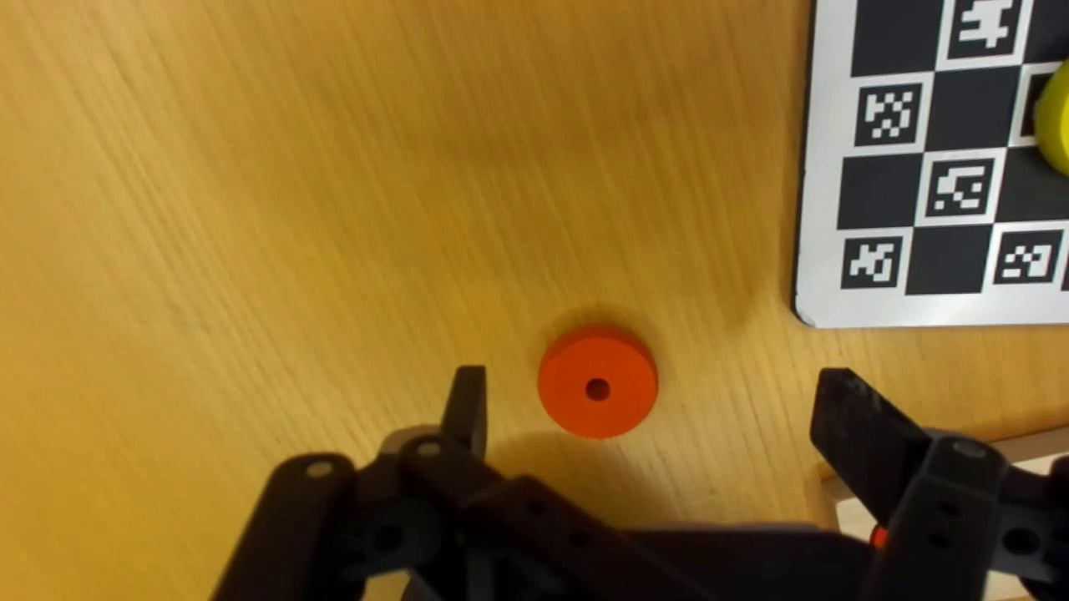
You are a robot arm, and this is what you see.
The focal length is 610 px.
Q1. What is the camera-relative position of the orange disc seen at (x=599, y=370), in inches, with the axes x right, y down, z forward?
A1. [0.7, 0.8, 7.3]

